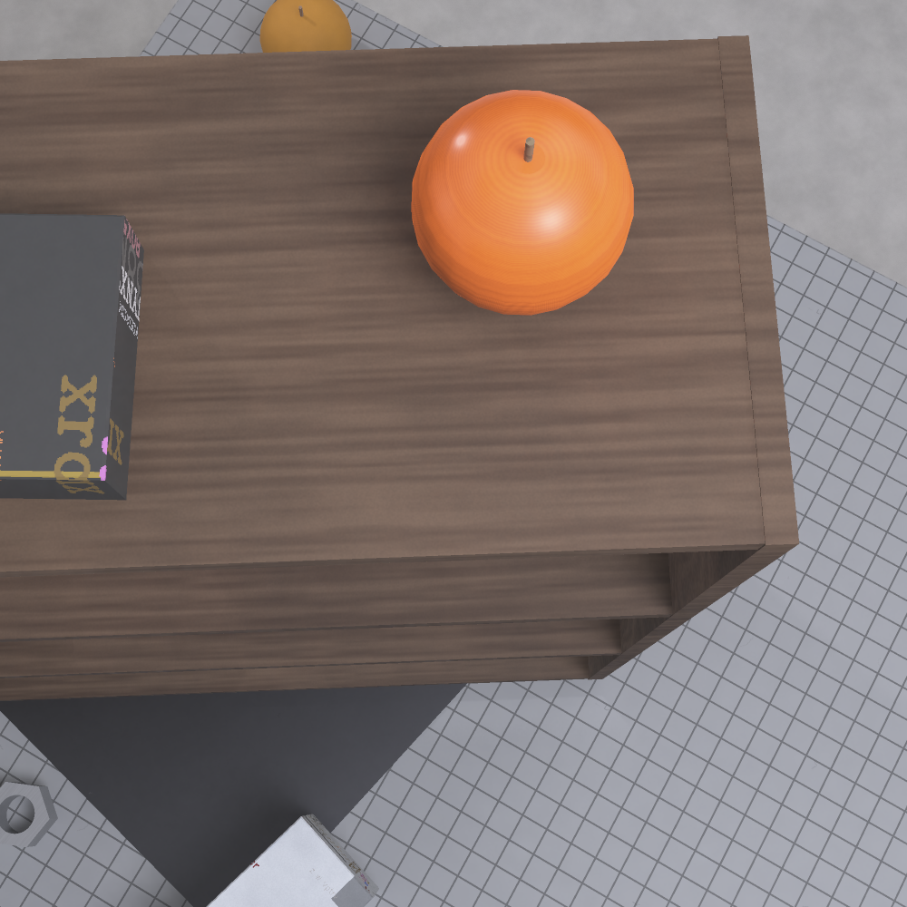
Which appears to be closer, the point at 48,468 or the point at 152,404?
the point at 48,468

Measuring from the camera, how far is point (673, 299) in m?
0.435

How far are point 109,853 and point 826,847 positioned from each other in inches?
18.62

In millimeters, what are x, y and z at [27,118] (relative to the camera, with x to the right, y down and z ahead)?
(-139, -110, 449)

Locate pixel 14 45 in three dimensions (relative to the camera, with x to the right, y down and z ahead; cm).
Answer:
(-61.2, -56.7, 190.8)

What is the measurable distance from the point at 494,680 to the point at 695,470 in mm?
522

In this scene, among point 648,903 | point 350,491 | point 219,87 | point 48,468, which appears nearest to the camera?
point 48,468

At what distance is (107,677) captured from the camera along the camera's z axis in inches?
36.18

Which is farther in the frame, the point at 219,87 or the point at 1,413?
the point at 219,87

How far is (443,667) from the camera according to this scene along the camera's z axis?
0.922 m

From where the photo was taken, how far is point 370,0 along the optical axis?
75.95 inches

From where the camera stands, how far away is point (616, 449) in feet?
1.390

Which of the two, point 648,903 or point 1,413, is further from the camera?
point 648,903

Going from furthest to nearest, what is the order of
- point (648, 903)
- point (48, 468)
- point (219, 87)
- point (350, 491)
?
point (648, 903) → point (219, 87) → point (350, 491) → point (48, 468)

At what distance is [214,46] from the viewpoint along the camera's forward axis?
3.420 feet

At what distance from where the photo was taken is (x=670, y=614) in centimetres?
58.6

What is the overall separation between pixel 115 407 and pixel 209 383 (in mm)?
35

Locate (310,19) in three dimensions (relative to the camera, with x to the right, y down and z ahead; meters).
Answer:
(-0.102, -0.310, 0.980)

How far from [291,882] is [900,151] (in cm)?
144.0

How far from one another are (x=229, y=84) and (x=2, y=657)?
0.416 meters

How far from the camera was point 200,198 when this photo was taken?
1.452ft

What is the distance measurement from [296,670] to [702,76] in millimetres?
572

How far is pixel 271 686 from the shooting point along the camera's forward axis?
91.9cm
